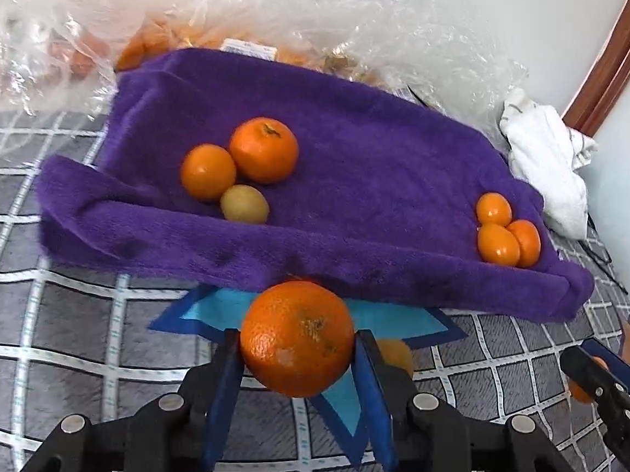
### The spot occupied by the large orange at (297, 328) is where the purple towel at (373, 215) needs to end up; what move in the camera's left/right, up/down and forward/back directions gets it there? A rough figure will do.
left: 5 cm, down: 5 cm and back: 12 cm

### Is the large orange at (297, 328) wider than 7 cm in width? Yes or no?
no

